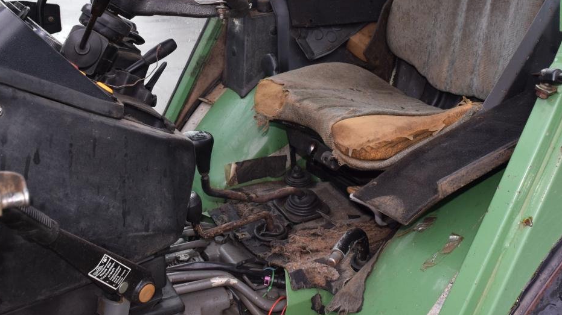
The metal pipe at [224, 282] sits 1.87 m from the camera.
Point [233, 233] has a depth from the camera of 2.14 m.
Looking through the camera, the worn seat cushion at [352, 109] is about 2.08 m away.
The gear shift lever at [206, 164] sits 2.09 m from the camera.
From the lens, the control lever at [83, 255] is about 1.51 m away.
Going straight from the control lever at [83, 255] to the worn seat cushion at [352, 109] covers 0.79 m.
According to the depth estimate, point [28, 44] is 1.53 m from the camera.
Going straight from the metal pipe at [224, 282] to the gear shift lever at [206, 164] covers 0.32 m.
